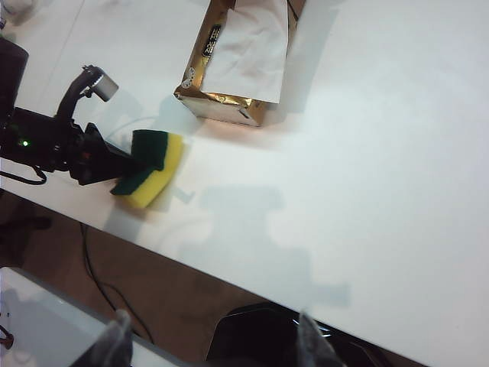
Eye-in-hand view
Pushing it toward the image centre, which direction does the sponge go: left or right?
Right.
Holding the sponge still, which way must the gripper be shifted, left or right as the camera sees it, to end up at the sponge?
Left.
